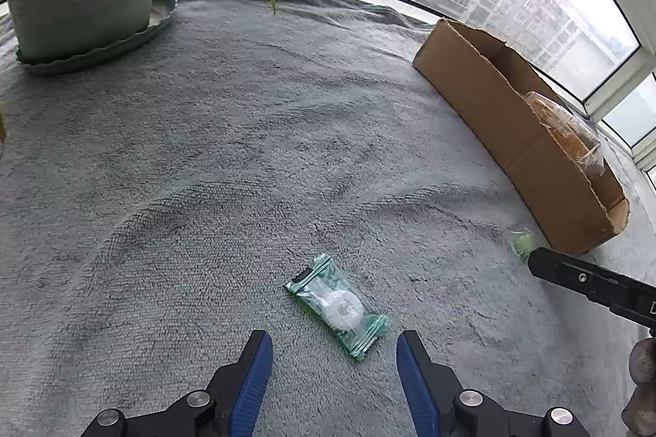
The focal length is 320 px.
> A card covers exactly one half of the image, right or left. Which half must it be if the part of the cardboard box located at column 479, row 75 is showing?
left
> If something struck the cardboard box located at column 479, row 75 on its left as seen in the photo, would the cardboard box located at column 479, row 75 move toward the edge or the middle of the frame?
the edge
